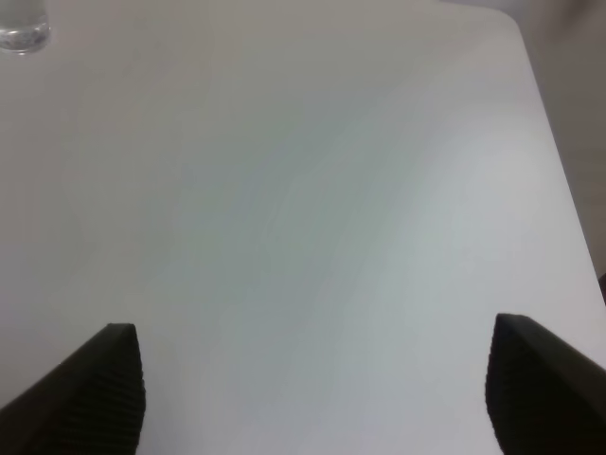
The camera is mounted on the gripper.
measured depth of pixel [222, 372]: 11 in.
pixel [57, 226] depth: 12 in.
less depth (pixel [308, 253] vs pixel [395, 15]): Pixel [308, 253].
